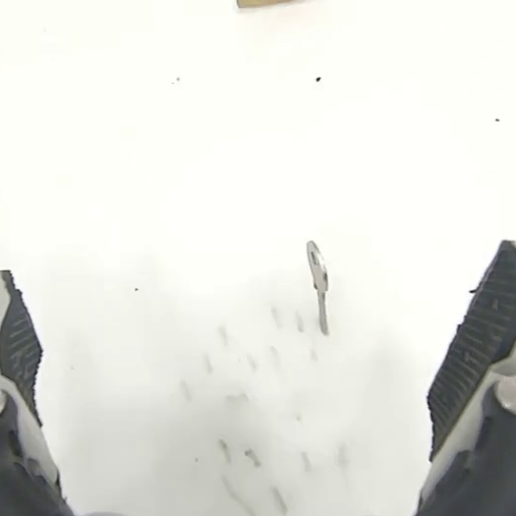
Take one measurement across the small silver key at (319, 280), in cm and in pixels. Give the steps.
Actual size: about 3.4 cm
Edges: (313, 241), (328, 327)
Size in pixels = sqrt((328 - 313)^2 + (327 - 241)^2) = 87 px
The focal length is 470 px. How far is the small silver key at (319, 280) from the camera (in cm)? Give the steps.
Distance from the camera = focal length * actual size / size in pixels = 470 * 3.4 / 87 = 18.4 cm
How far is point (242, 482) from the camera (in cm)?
16.3
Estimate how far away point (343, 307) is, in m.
0.181
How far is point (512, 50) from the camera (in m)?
0.214
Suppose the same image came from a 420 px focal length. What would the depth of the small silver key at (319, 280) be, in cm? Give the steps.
Distance from the camera = focal length * actual size / size in pixels = 420 * 3.4 / 87 = 16.4 cm
